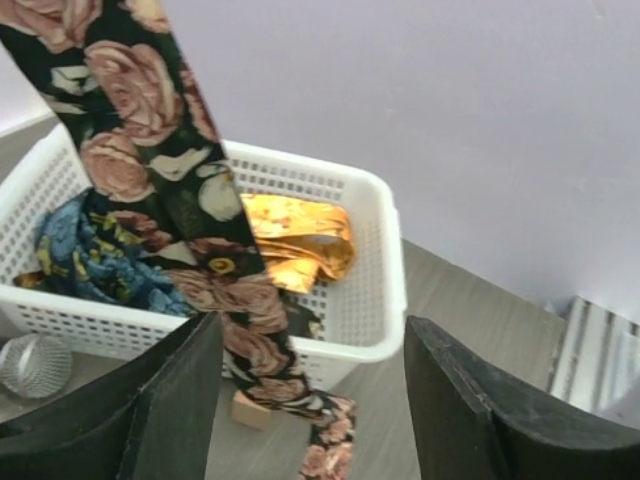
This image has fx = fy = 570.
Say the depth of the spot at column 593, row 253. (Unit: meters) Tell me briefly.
Maybe 0.664 meters.
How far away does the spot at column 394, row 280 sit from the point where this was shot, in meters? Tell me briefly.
Depth: 0.497 meters.
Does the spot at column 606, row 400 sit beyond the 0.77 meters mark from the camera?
no
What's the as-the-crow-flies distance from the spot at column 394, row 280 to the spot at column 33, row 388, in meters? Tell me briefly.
They're about 0.304 meters apart.
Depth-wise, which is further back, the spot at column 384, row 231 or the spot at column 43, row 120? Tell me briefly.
The spot at column 43, row 120 is the more distant one.
